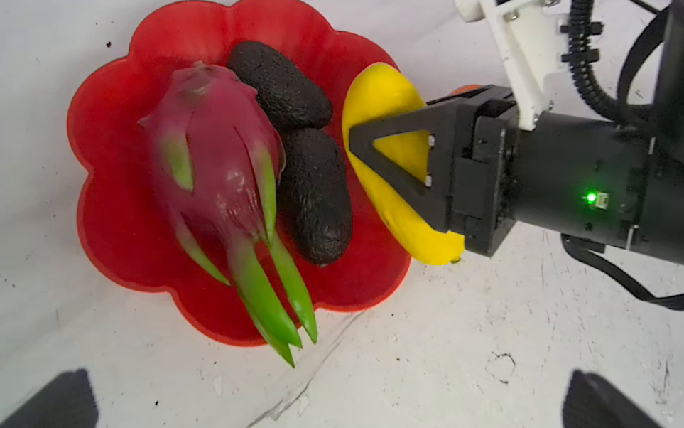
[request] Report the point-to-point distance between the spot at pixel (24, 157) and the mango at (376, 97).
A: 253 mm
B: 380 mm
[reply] A
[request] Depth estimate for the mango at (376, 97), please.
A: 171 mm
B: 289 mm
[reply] B
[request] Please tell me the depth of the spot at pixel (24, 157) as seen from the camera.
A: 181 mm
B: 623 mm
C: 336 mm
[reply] C
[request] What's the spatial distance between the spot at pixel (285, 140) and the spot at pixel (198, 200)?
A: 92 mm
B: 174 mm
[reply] A
